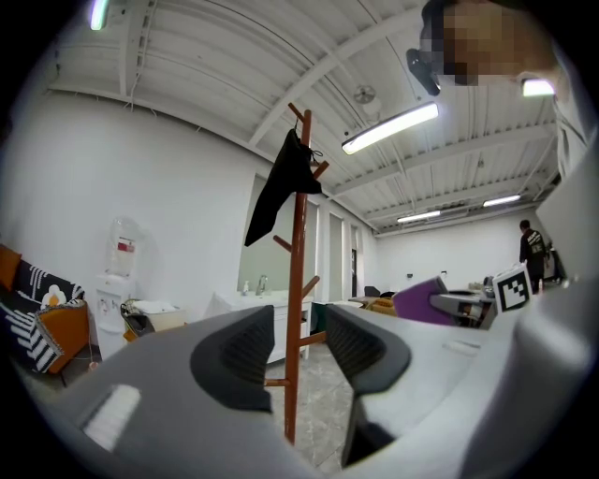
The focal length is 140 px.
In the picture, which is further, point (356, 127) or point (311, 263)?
point (311, 263)

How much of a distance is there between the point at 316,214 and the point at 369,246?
2.33 m

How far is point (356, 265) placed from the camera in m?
3.89

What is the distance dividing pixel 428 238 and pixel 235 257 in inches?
197.52

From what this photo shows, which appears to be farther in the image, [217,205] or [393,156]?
[393,156]

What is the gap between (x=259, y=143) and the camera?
1705 mm

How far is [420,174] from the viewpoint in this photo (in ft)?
6.73

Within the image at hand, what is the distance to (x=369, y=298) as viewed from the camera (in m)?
2.66

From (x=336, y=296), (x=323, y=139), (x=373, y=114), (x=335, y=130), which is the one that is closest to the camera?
(x=373, y=114)

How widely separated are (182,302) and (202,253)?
539mm

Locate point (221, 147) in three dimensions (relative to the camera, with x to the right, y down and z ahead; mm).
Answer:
(-1075, -1204, 1529)

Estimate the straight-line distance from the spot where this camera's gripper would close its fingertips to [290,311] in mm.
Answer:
218

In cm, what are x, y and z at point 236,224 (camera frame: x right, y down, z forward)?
(-79.1, -15.5, 159.1)

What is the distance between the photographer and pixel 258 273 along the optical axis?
172.4cm

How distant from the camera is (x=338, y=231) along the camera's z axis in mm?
3311

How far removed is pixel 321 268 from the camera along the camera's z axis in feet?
8.48

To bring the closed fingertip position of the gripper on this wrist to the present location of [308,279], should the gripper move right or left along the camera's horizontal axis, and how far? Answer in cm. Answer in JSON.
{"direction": "right", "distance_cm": 9.5}

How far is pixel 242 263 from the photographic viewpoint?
1.60 m

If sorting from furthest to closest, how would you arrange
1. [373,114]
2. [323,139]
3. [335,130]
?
[323,139], [335,130], [373,114]

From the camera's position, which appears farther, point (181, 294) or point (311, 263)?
point (311, 263)

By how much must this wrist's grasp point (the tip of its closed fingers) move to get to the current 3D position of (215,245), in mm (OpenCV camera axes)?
(-950, 30, 1281)

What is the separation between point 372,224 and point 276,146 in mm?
3605

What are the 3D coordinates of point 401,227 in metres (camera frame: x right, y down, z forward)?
(3.175, -0.324, 3.962)

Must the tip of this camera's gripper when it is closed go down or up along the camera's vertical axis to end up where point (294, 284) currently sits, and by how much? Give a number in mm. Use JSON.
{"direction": "down", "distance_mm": 53}

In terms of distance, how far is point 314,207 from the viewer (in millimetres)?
2886

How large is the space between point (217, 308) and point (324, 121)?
2.40 meters

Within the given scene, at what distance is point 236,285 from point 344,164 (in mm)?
2401
